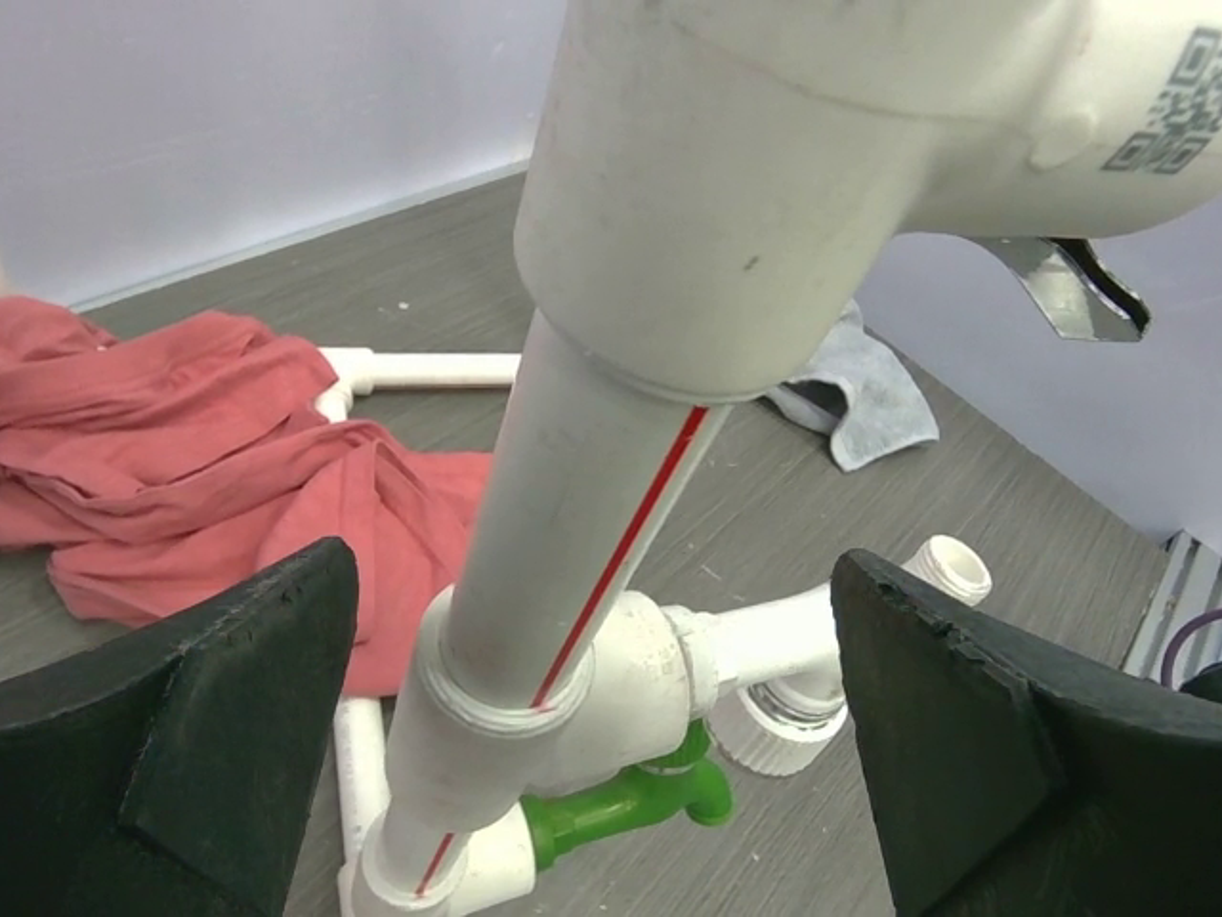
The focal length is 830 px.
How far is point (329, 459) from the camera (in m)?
0.492
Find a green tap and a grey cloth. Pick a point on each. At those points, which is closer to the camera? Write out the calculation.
Green tap: pixel (673, 784), depth ~ 30.3 cm
Grey cloth: pixel (854, 400), depth ~ 68.6 cm
Compare the depths: 30.3 < 68.6
Closer: green tap
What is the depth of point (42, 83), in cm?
48.9
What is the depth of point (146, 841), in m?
0.080
